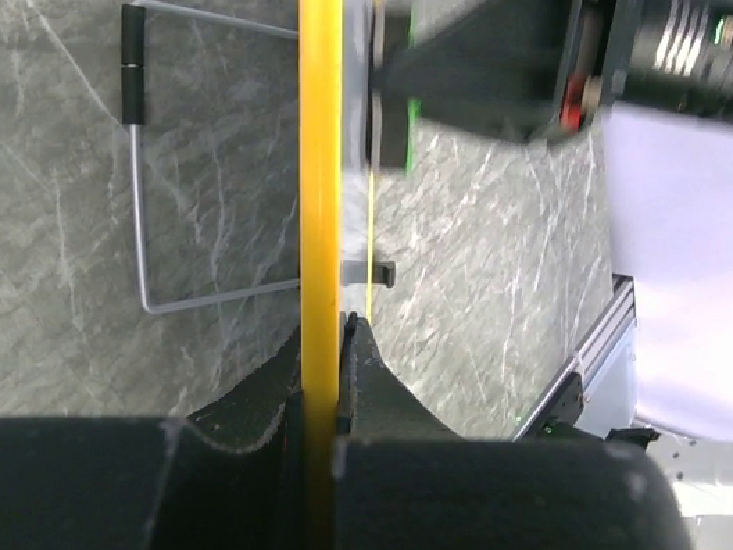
From the camera's viewpoint, the closer of point column 333, row 296 and point column 658, row 67 is point column 333, row 296.
The image puts point column 482, row 200 at a depth of 489 mm.
Comparing point column 664, row 315 with point column 662, row 27, the nearer to the camera is point column 662, row 27.
Point column 253, row 93 appears at a camera distance of 306 mm.
Going straight from point column 482, row 200 to point column 253, row 93 covers 251 mm.
The range from the camera to point column 471, row 404 is 540 mm.
